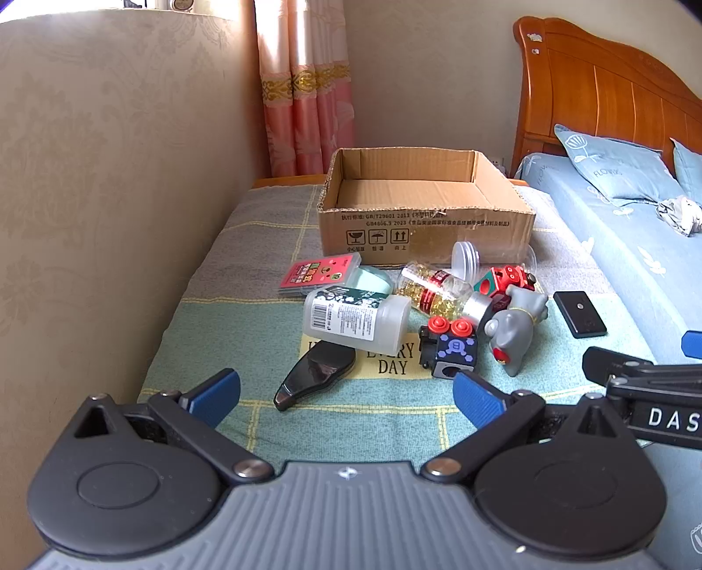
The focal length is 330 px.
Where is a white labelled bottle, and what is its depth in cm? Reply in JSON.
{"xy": [359, 319], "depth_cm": 25.6}
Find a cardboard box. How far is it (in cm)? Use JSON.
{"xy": [430, 214], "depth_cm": 33.2}
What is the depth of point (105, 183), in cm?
24.3
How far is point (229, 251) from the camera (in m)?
0.417
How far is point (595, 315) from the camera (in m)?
0.294
